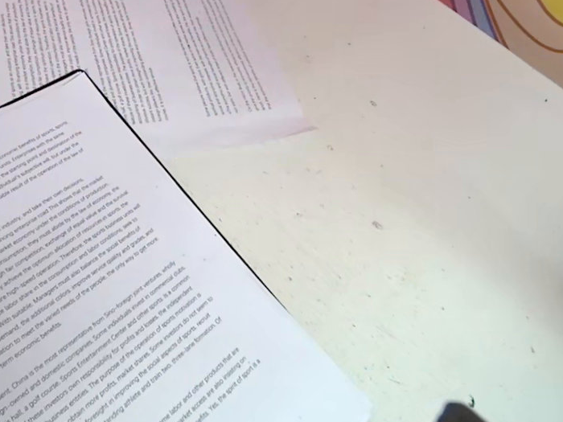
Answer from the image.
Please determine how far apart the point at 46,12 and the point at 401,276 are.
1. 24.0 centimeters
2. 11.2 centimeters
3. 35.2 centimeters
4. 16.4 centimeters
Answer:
3.
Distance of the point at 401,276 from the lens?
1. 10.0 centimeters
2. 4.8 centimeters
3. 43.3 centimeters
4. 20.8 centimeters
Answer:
3.
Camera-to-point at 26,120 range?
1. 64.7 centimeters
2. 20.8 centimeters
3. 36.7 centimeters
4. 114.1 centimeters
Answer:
3.
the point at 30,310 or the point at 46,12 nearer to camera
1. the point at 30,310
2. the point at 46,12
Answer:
1.
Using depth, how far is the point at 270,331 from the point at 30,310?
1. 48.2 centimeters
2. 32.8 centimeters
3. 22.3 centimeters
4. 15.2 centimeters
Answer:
4.
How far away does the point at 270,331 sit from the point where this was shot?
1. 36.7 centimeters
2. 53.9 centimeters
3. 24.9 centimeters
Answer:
1.
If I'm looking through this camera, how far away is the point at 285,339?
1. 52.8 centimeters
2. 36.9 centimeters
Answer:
2.
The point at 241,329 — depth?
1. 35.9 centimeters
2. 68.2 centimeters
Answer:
1.
